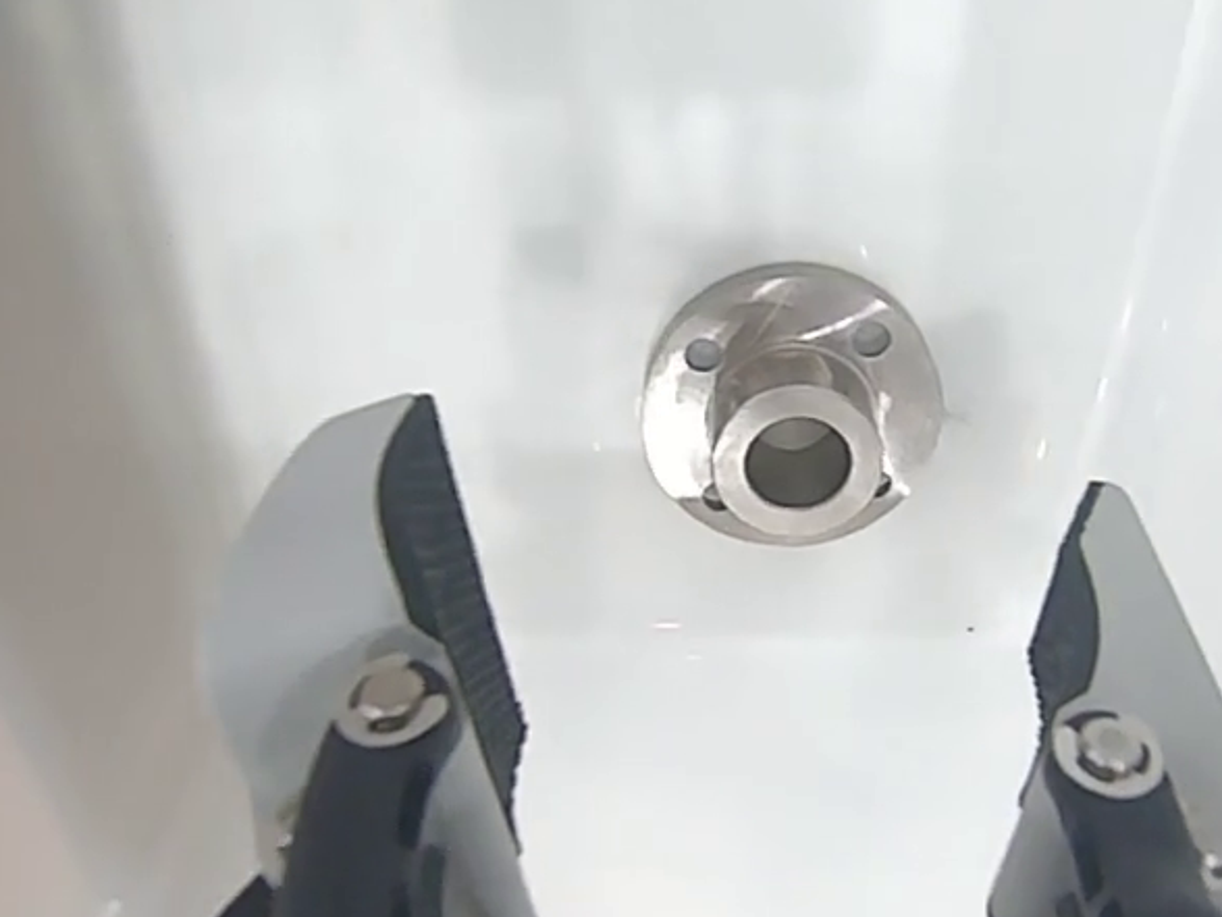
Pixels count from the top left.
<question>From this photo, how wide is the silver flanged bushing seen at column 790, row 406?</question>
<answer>5.5 centimeters.</answer>
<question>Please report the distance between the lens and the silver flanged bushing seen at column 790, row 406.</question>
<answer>16.8 centimeters.</answer>
